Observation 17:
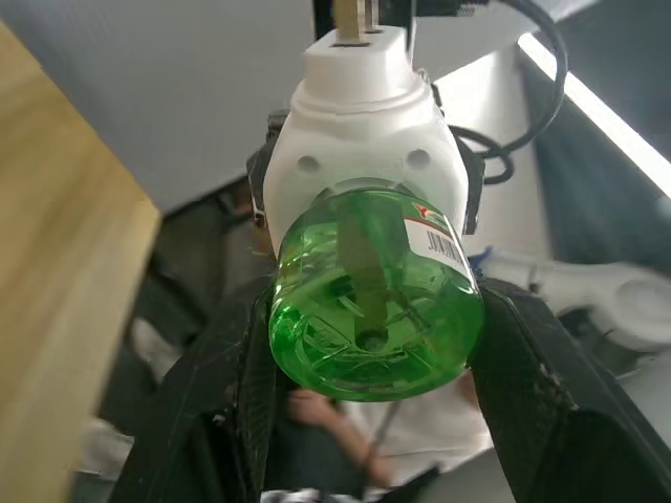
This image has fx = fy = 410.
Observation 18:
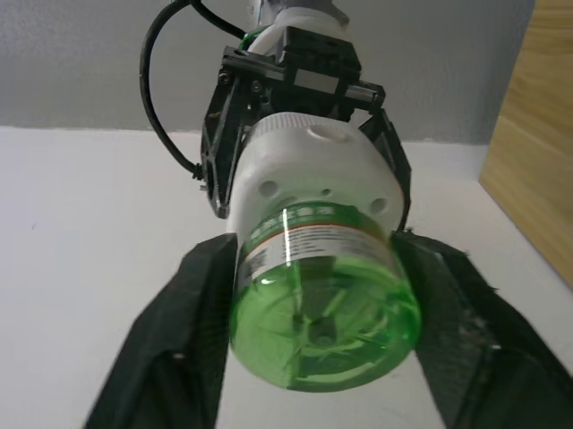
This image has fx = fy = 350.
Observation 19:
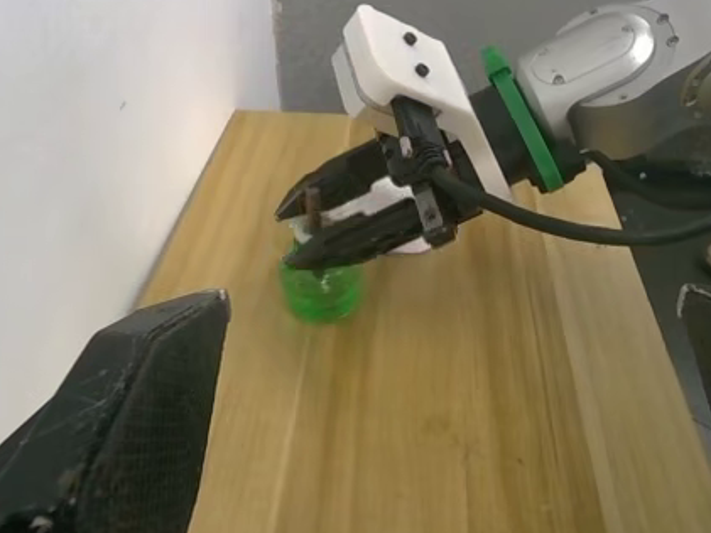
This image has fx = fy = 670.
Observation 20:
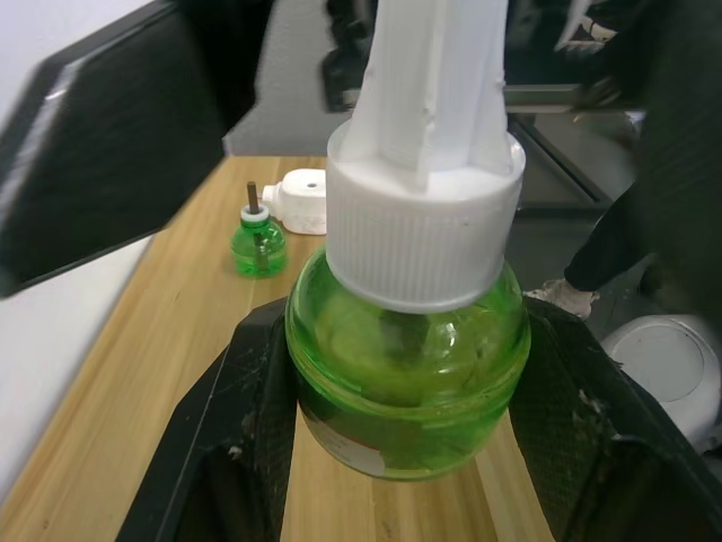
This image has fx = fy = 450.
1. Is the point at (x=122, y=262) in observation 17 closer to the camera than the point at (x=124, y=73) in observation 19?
no
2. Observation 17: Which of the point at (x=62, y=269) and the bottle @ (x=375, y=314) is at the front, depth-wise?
the bottle @ (x=375, y=314)
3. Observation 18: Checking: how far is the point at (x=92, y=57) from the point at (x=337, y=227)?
55.3 centimeters
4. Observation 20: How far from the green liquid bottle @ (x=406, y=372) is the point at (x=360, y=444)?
1.7 centimeters
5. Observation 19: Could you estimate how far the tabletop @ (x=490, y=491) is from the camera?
27.9 centimeters
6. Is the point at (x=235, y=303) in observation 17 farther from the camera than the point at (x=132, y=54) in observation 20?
yes
